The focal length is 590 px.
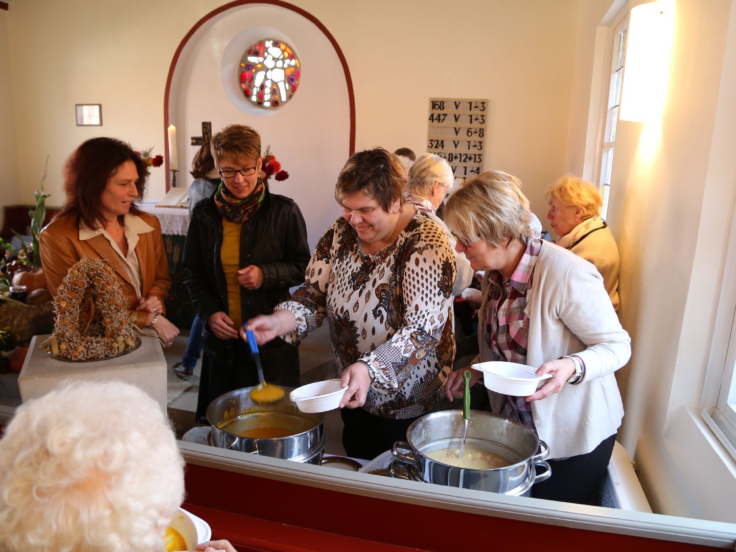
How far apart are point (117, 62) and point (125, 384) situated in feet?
23.5

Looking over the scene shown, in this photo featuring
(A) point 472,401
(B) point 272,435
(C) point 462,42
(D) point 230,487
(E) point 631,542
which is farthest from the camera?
(C) point 462,42

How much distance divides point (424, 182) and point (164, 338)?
6.42ft

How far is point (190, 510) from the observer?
1.42 m

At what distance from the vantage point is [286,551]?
1.30m

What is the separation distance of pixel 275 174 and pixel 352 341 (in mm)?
3969

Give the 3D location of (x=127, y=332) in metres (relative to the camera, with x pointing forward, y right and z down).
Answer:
(1.85, -0.76, 0.18)

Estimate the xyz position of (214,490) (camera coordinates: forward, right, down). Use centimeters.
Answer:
(142, -37, 52)

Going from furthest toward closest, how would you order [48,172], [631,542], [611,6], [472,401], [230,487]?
1. [48,172]
2. [611,6]
3. [472,401]
4. [230,487]
5. [631,542]

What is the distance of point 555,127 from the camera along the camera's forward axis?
5800 millimetres

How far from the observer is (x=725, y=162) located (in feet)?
5.33

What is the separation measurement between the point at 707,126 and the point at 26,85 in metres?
8.15

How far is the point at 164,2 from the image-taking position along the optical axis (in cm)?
673

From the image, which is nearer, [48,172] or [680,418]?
[680,418]

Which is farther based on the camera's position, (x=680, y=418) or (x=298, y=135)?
(x=298, y=135)

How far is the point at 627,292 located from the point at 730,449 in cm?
132

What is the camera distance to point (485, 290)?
1.84 meters

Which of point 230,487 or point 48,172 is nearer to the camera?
point 230,487

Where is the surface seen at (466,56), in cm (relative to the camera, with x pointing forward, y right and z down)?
(586, 99, -219)

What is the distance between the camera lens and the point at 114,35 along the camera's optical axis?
6.99 metres

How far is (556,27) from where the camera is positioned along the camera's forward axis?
18.5 ft

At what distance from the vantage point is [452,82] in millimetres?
5939

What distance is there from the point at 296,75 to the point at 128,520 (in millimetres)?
6662
